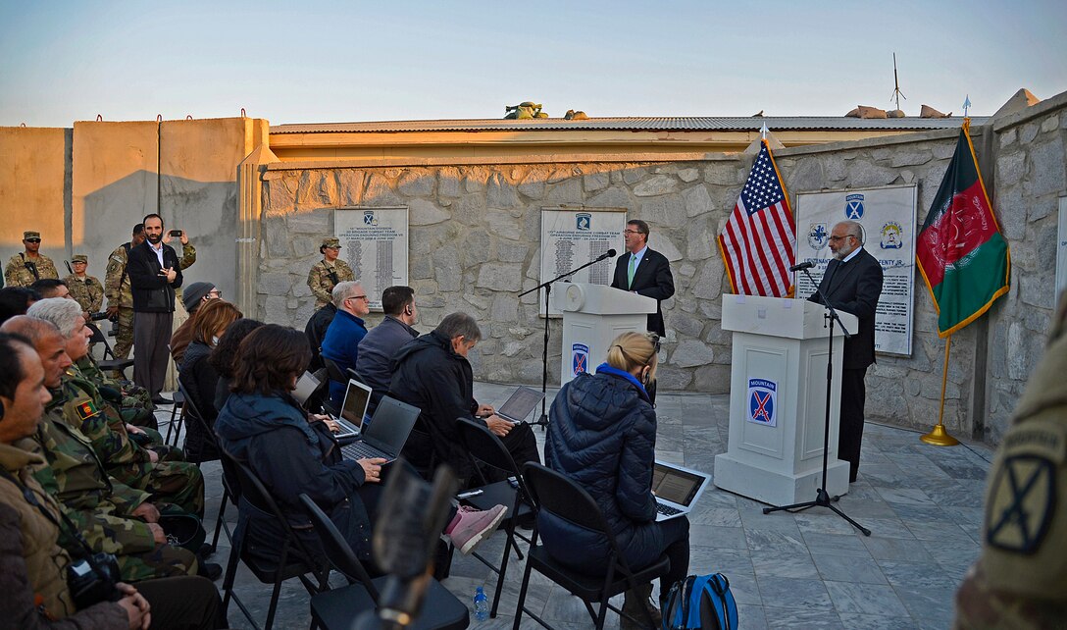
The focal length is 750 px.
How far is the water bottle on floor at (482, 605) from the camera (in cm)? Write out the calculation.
Opposite edges: (479, 585), (482, 621)
Actual span ≈ 15.5 cm
Span in the image = √((482 - 479)² + (621 - 585)²) = 36 px
Distance from the camera = focal length × actual span / span in the image = 750 × 15.5 / 36 = 322.9 cm
